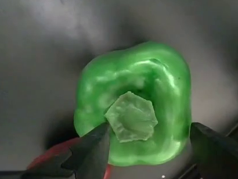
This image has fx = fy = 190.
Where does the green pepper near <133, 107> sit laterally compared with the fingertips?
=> left: 1.3 centimetres
